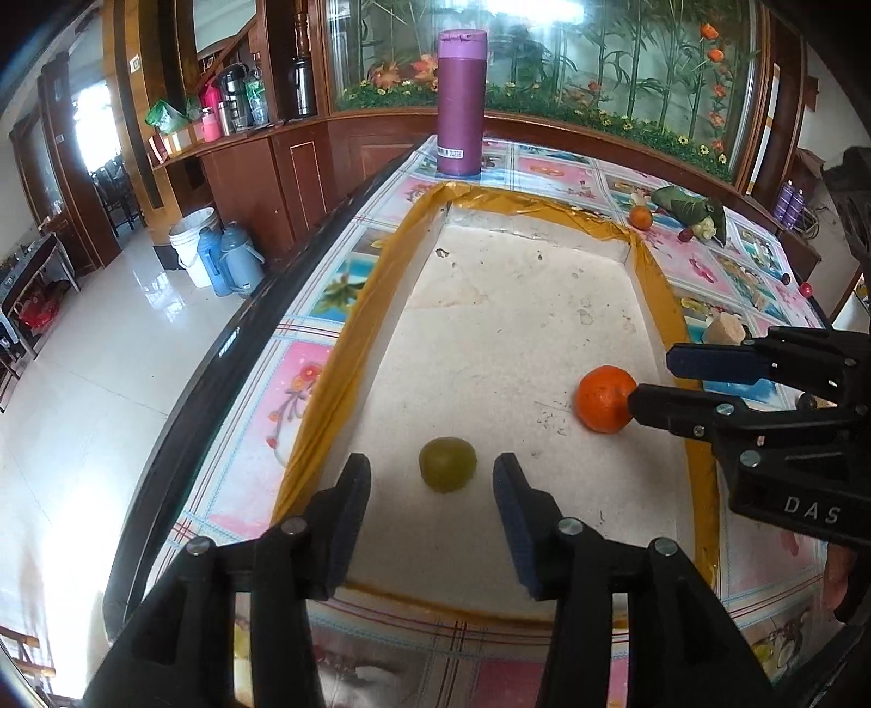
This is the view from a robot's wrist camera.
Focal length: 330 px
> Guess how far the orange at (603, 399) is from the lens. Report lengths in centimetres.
15
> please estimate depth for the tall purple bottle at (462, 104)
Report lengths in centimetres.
32
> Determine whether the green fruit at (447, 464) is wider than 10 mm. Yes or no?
Yes
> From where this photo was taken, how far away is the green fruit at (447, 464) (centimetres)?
14
